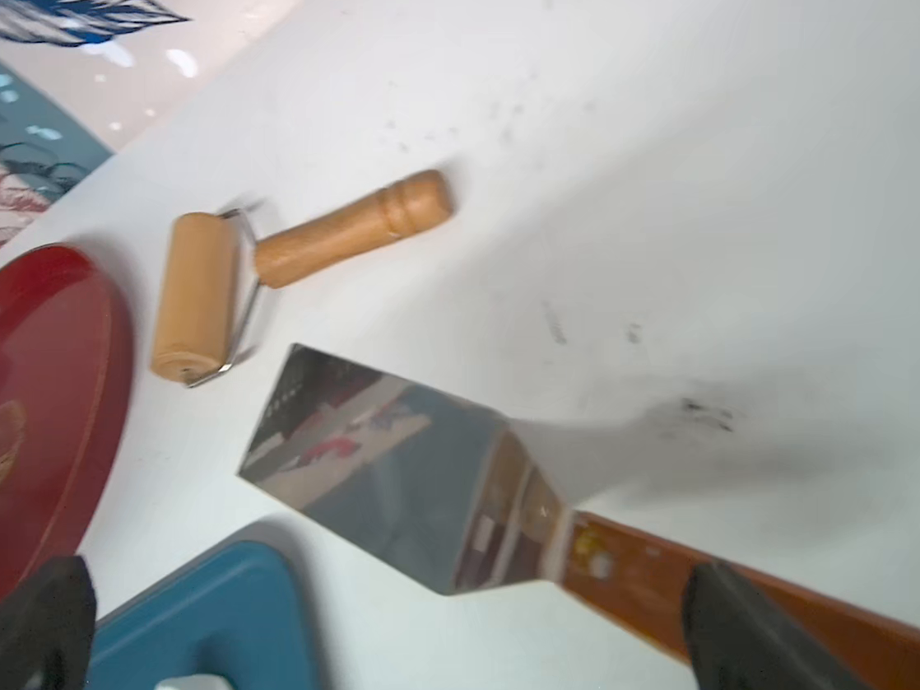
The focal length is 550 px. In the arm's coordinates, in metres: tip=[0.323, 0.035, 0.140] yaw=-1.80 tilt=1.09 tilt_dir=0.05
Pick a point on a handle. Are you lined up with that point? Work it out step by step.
Handle: pixel (406, 208)
Where the gripper would land if lowered straight down: (586, 618)
Gap right in the image ≈ -0.059 m
Gap up in the image ≈ 0.168 m
Image right, in the arm's axes = (cos(yaw), sin(yaw)) = (cos(-1.80), sin(-1.80)) = (-0.227, -0.974)
Image up, in the arm's axes = (-sin(yaw), cos(yaw)) = (0.974, -0.227)
Move = gap right * image right + gap up * image up = -0.059 * (-0.227, -0.974) + 0.168 * (0.974, -0.227) = (0.177, 0.019) m
Target = tip + move = (0.323, 0.035) + (0.177, 0.019) = (0.500, 0.054) m
Distance to move = sqrt(0.177^2 + 0.019^2) = 0.178 m
Lined up (within 0.02 m)? 0.178 >= 0.02, so no
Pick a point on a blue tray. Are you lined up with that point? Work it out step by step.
Blue tray: pixel (220, 620)
Where the gripper would land if lowered straight down: (586, 618)
Gap right in the image ≈ -0.168 m
Gap up in the image ≈ 0.000 m
Image right, in the arm's axes = (cos(yaw), sin(yaw)) = (cos(-1.80), sin(-1.80)) = (-0.227, -0.974)
Image up, in the arm's axes = (-sin(yaw), cos(yaw)) = (0.974, -0.227)
Move = gap right * image right + gap up * image up = -0.168 * (-0.227, -0.974) + 0.000 * (0.974, -0.227) = (0.038, 0.164) m
Target = tip + move = (0.323, 0.035) + (0.038, 0.164) = (0.361, 0.199) m
Distance to move = sqrt(0.038^2 + 0.164^2) = 0.168 m
Lined up (within 0.02 m)? 0.168 >= 0.02, so no
